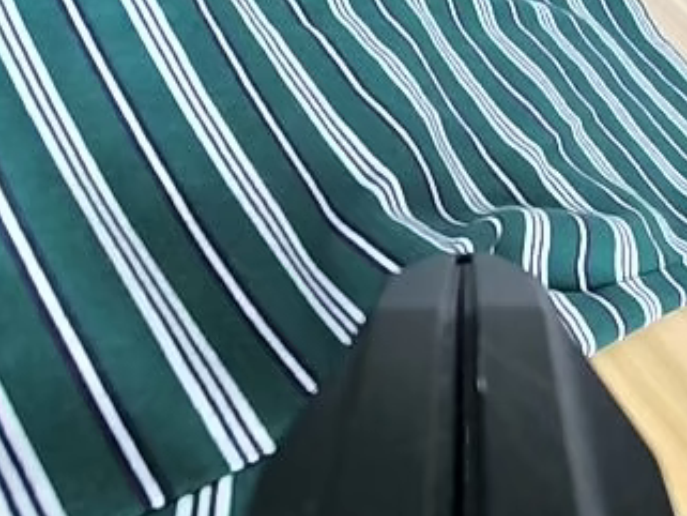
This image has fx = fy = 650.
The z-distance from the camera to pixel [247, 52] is 220 mm.
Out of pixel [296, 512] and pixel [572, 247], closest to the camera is pixel [296, 512].
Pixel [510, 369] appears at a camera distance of 67 mm.
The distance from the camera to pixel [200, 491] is 147 mm.
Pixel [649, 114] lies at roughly 291 mm from the camera.
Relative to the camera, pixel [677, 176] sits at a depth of 270 mm.
